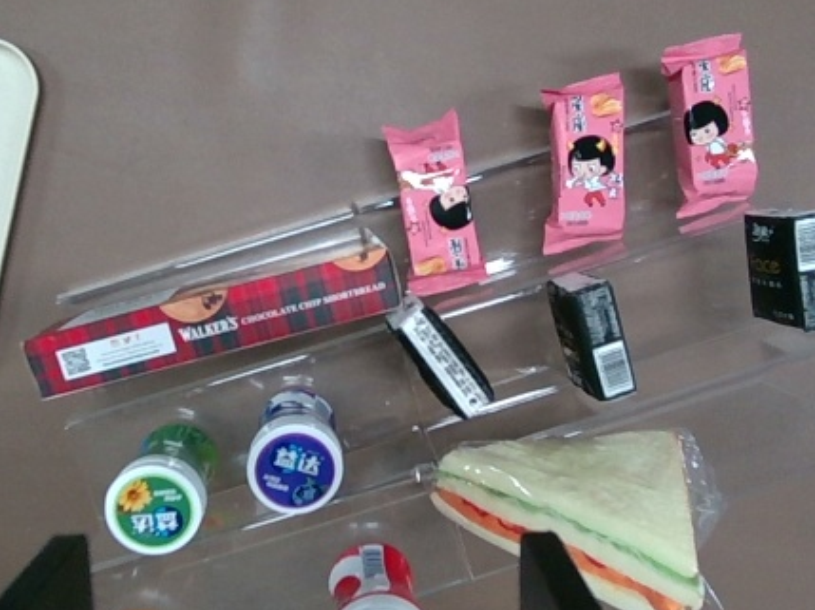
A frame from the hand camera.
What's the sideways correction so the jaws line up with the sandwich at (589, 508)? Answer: right 127 mm
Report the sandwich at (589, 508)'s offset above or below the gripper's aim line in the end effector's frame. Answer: down 86 mm
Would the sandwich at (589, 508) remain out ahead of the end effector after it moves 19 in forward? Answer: nope
